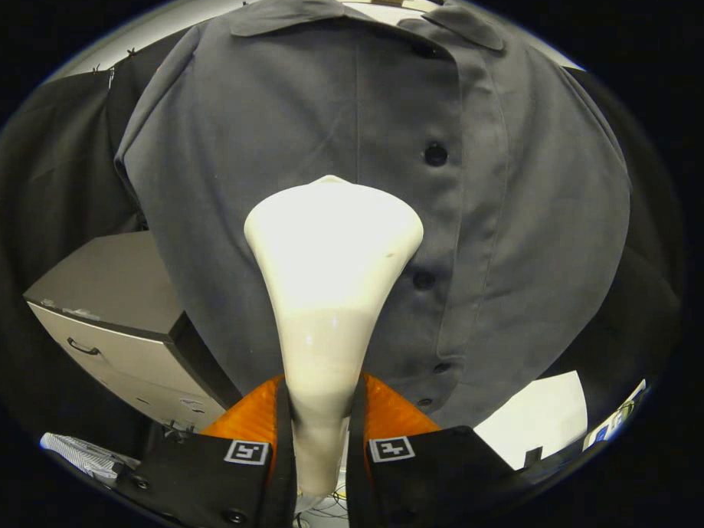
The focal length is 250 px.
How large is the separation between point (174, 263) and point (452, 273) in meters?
0.22

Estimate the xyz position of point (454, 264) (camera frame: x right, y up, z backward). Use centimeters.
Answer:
(7.2, 0.0, -16.3)

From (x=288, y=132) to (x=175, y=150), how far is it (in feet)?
0.33

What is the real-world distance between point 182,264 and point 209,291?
0.04m

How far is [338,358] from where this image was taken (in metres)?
0.11

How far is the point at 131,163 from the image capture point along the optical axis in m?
0.13

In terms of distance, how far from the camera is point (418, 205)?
0.14 metres

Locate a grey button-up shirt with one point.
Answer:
(299,142)

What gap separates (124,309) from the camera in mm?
221

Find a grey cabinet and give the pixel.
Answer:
[116, 326]

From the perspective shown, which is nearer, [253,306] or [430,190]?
[430,190]

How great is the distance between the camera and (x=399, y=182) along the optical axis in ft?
0.46

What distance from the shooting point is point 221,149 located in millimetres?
135

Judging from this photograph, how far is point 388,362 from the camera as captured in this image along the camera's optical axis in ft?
0.66

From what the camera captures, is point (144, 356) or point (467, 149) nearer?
point (467, 149)

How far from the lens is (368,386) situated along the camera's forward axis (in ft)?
0.38

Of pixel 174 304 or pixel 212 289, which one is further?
pixel 174 304

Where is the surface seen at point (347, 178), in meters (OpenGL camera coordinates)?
(-0.002, 0.059, -0.141)

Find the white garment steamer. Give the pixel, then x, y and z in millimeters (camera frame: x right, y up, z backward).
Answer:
(329, 296), at (-10, -17, -114)

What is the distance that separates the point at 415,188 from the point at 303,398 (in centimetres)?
14.6
